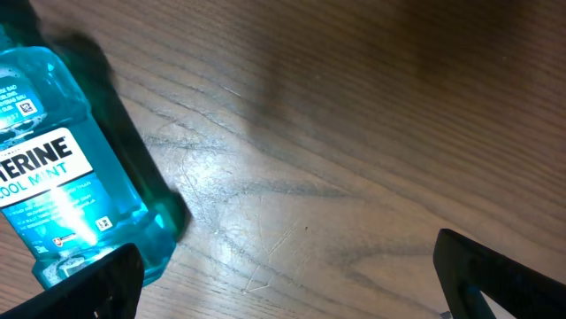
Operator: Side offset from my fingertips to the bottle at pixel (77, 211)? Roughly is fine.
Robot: 10 centimeters left.
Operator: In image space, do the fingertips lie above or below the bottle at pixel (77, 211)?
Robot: Below.
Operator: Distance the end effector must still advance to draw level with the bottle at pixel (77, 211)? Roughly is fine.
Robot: Approx. 5 centimeters.
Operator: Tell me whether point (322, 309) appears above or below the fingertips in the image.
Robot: Below.
